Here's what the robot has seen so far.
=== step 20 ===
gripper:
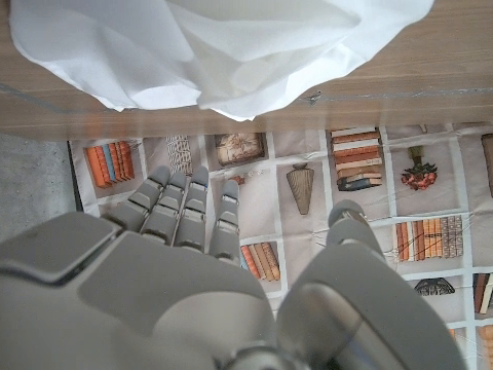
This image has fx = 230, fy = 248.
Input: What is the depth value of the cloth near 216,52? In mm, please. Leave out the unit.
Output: 111
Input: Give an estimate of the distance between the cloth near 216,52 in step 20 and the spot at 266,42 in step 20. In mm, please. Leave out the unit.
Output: 24
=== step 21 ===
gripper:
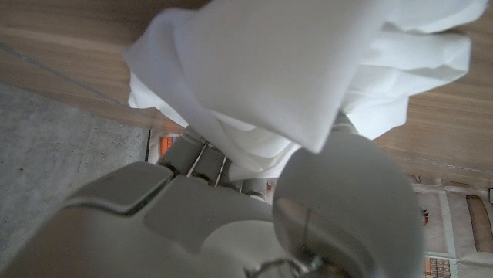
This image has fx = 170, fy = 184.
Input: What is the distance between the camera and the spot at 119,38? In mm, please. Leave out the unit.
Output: 123
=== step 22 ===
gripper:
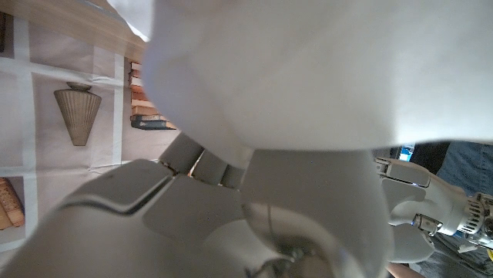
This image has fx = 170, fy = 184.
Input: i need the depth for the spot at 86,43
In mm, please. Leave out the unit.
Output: 376
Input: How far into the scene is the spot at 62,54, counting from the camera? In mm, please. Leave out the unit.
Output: 360
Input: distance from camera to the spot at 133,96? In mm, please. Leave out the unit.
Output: 457
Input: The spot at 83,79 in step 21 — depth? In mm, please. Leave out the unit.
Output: 221
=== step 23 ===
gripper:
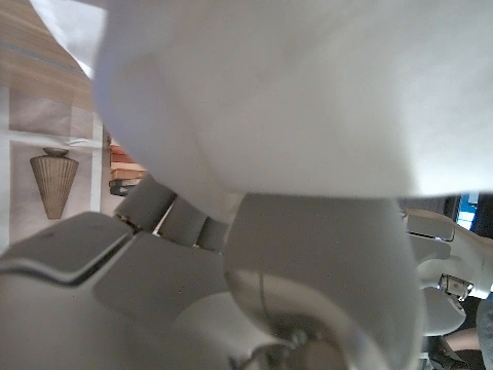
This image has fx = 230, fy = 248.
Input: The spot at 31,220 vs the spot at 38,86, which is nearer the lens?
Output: spot at 38,86
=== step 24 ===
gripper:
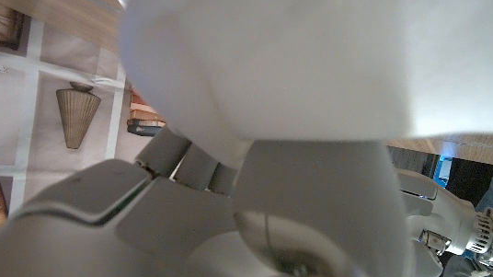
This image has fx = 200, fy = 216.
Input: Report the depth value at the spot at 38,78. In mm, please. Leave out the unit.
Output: 403
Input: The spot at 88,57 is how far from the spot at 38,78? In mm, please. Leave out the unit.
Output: 97
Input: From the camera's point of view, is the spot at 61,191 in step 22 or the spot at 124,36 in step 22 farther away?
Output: spot at 61,191 in step 22
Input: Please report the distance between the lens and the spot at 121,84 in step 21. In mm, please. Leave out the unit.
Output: 213
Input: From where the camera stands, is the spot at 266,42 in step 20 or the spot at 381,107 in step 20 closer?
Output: spot at 266,42 in step 20
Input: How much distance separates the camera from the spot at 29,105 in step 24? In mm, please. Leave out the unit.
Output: 404
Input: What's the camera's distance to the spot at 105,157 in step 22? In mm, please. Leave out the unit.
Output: 444
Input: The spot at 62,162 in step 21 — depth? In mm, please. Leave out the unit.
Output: 445
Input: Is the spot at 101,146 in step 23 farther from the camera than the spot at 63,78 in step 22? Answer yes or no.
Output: Yes.
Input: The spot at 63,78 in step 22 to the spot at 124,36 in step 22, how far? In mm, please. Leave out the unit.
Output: 220
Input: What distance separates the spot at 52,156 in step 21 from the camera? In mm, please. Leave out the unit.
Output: 421
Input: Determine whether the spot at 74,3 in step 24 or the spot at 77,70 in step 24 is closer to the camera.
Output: spot at 74,3 in step 24
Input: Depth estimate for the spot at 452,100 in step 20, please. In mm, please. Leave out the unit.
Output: 471
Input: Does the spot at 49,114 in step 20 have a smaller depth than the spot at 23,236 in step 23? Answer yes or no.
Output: Yes.
